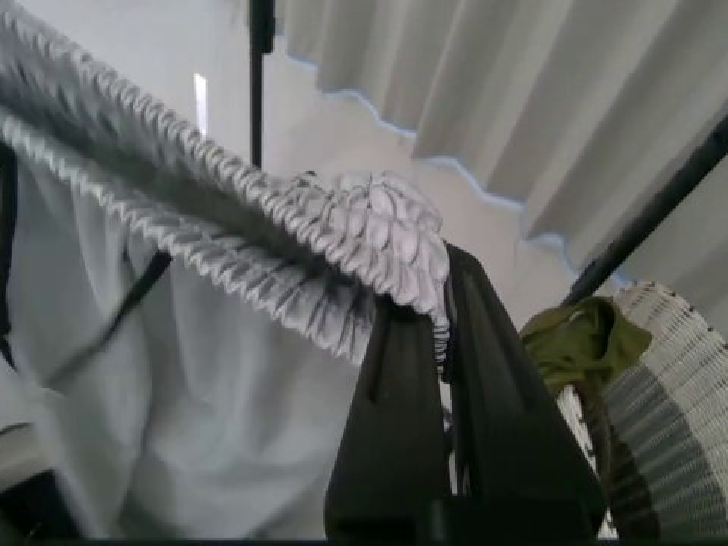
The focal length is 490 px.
Prompt: How far is point (311, 26) from me, looking through this camera?
(A) 1.60 m
(B) 2.49 m
Response: A

Prompt: How far is point (651, 266) from me, looking through this camera?
(A) 2.09 m
(B) 1.25 m
Response: B

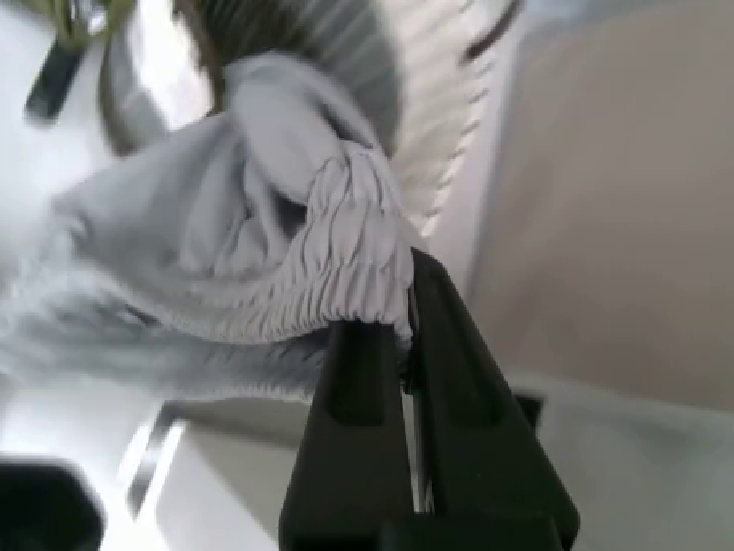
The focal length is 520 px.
Prompt: How far is point (169, 534) from me, looking through this camera?
(A) 0.76 m
(B) 0.42 m
Response: A

Prompt: How far is point (529, 306) from me, looking through this camera?
(A) 0.41 m
(B) 0.65 m
(C) 0.26 m
(D) 1.03 m
Response: D

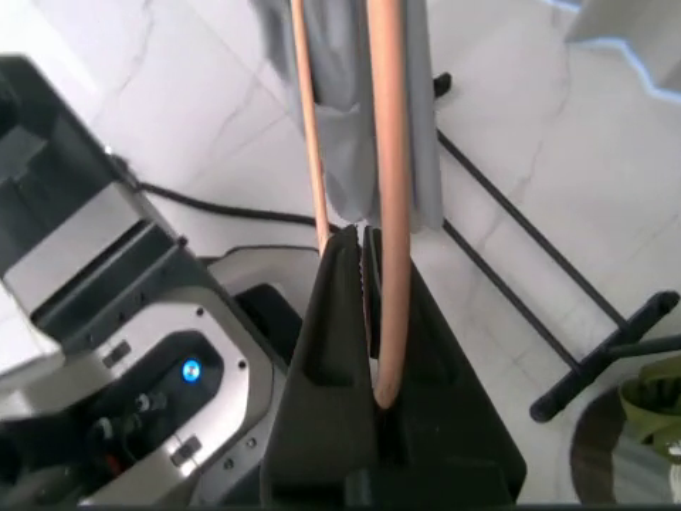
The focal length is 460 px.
Prompt: How far is point (129, 266) from me, looking through this camera?
(A) 2.26 m
(B) 0.42 m
(C) 1.29 m
(D) 0.74 m
Response: B

Prompt: How far is point (666, 169) from me, looking through this camera?
(A) 0.56 m
(B) 1.56 m
(C) 0.78 m
(D) 1.10 m
Response: D

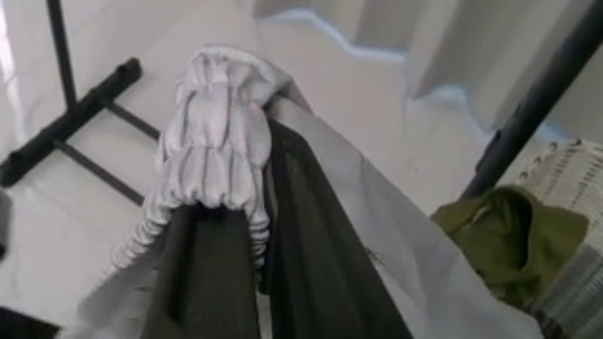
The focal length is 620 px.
Prompt: How far is point (479, 129) from me, looking through this camera?
(A) 14.36 m
(B) 1.44 m
(C) 6.67 m
(D) 3.10 m
Response: B

Prompt: How far is point (454, 79) from me, looking through this camera?
(A) 2.38 m
(B) 1.44 m
Response: B

